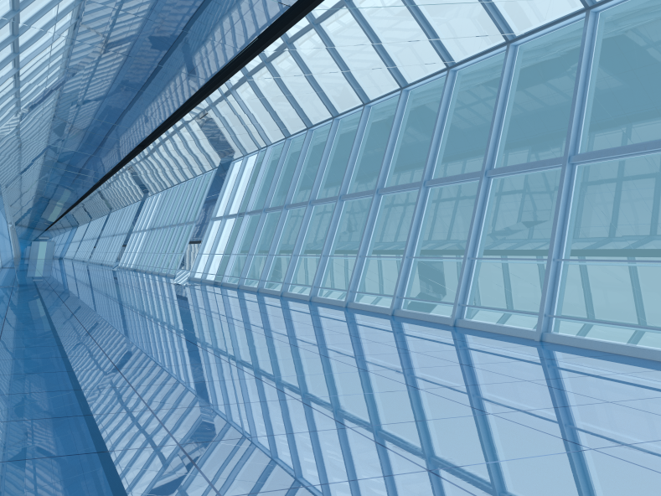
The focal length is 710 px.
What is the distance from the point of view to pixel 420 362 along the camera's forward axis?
7.51 metres

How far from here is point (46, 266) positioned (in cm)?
5393

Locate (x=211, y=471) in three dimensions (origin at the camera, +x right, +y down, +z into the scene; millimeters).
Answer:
(-558, 1001, 3926)

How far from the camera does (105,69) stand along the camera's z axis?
11.7m

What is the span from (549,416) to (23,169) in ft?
93.7

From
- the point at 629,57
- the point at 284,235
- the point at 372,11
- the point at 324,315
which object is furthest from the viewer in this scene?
the point at 629,57

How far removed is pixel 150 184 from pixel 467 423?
32.4 m

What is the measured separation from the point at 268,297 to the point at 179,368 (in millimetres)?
11002

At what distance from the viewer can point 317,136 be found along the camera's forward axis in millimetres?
39638

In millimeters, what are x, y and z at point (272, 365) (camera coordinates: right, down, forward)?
(-524, 1019, 7285)

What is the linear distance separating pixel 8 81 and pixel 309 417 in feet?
38.3

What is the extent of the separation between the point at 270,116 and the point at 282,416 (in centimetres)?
1221

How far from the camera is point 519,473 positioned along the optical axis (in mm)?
3854

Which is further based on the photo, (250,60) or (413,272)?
(413,272)

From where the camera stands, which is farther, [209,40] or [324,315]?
[324,315]

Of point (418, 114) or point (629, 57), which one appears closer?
point (418, 114)

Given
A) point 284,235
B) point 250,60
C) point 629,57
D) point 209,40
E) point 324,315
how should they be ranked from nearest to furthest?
point 209,40, point 250,60, point 324,315, point 284,235, point 629,57

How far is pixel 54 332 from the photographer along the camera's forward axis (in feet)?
33.3

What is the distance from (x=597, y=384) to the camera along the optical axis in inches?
246

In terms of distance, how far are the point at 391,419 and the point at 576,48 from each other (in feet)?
159

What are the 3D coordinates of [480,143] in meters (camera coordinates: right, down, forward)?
(8.92, -5.94, 42.32)

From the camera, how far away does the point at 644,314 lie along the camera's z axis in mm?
48201

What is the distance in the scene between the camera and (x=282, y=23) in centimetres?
846
